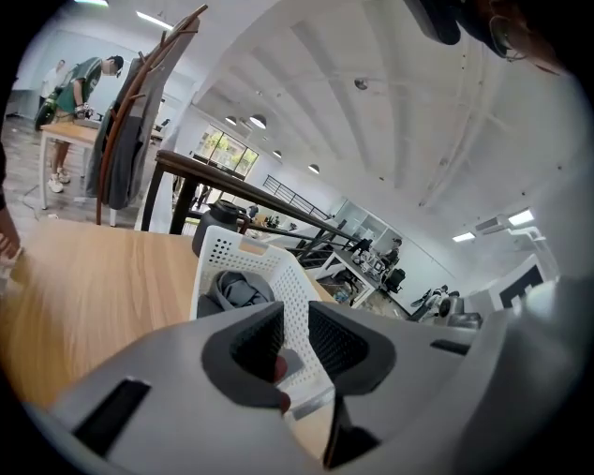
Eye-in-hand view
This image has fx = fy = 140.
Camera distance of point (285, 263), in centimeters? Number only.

42.6

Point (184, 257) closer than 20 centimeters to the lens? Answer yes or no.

no

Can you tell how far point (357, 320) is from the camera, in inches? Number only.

2.7

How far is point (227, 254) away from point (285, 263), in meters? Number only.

0.171

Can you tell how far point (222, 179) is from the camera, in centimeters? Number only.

57.7

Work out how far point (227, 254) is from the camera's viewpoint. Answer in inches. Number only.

13.4

